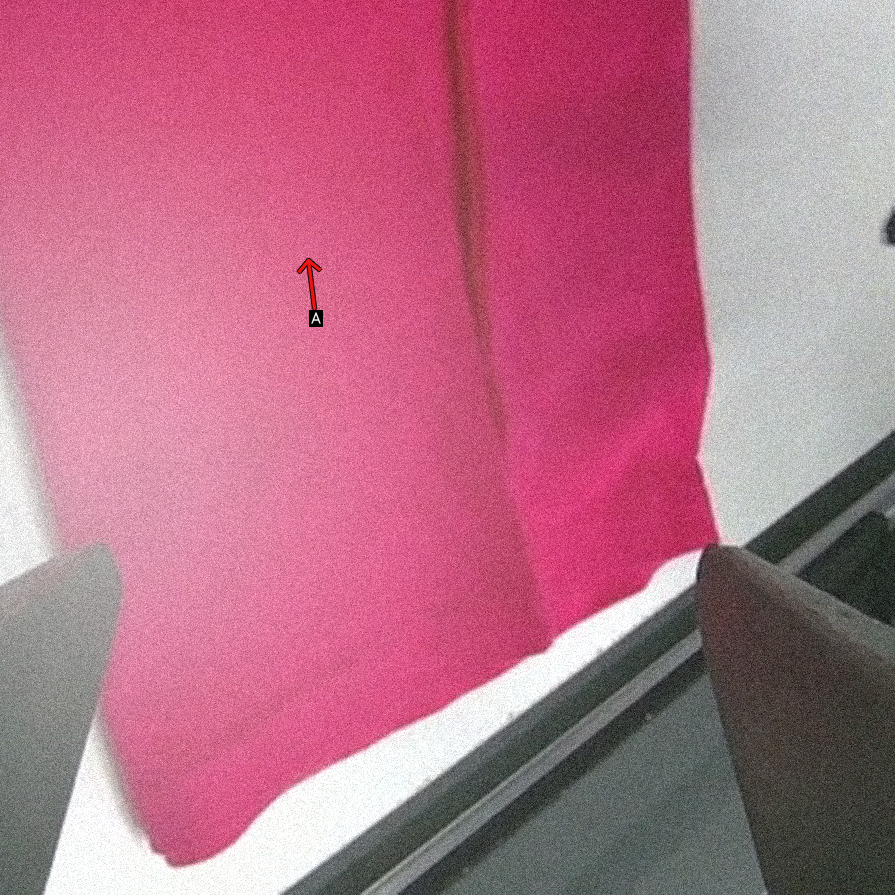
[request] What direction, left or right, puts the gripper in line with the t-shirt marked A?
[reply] left
